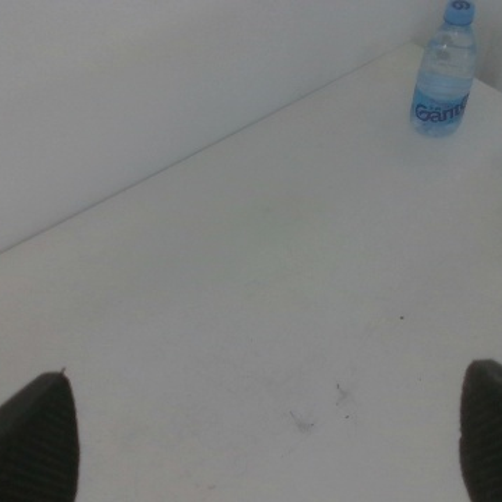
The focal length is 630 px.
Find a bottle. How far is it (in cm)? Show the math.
Location: (446, 70)
Edges: (421, 61), (473, 74)
Apparent size = √((473 − 421)² + (74 − 61)²) = 54 px
Physical size ≈ 6.3 cm
Depth = focal length × physical size / apparent size = 630 × 6.3 / 54 = 73.5 cm
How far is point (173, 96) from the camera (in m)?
0.73
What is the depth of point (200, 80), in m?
0.74
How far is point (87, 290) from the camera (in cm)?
67.6
